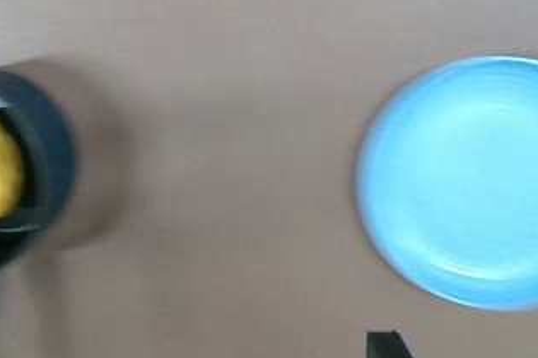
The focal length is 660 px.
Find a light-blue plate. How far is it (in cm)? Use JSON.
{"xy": [502, 181], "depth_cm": 51.3}
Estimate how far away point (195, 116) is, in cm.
56.1
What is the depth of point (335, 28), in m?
0.528
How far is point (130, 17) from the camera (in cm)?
55.8
